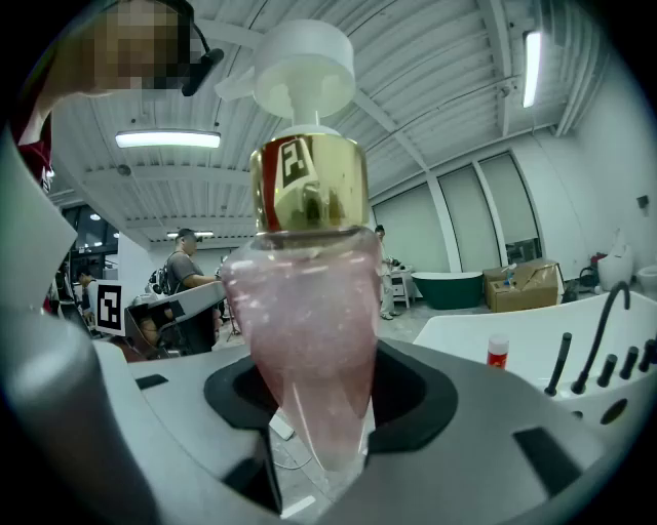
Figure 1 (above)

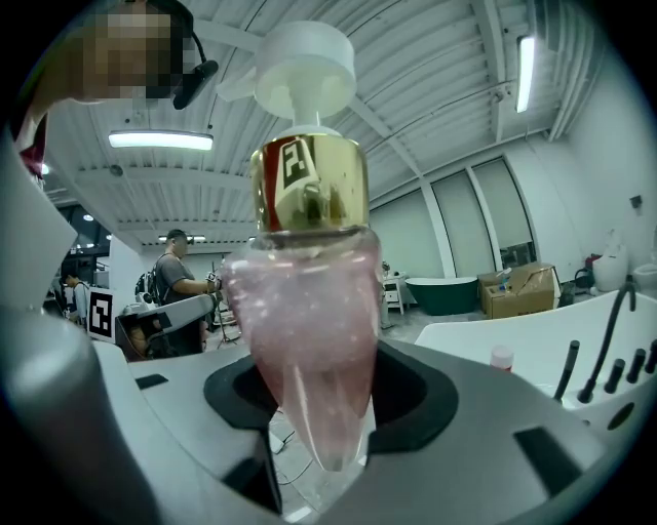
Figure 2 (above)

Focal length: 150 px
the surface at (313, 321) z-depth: 0.07 m
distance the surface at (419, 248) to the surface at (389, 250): 0.78 m
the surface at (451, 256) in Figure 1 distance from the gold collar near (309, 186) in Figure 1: 3.69 m
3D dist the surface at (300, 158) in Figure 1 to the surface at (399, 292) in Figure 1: 3.57 m
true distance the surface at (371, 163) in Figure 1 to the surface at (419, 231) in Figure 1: 1.90 m
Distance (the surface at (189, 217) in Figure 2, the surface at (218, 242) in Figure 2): 2.10 m
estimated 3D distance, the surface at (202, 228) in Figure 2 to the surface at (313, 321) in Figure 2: 4.91 m
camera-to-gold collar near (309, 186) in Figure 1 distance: 0.07 m
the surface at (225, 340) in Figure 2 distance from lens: 2.79 m
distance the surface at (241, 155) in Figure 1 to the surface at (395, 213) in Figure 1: 3.61 m
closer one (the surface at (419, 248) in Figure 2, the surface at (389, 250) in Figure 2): the surface at (419, 248) in Figure 2
